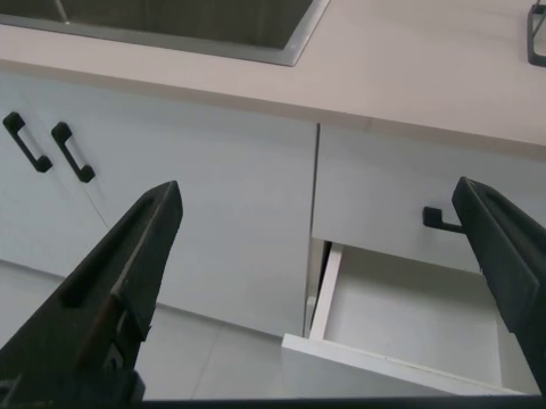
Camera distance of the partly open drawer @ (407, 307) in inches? about 24.5in
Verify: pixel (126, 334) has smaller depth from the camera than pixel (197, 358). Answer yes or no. yes
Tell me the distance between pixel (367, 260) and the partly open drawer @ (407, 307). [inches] about 4.2in
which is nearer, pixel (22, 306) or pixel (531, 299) pixel (531, 299)
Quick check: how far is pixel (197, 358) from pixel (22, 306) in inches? about 19.4in
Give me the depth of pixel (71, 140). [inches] about 18.8in
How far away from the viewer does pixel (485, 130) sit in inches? about 11.8in
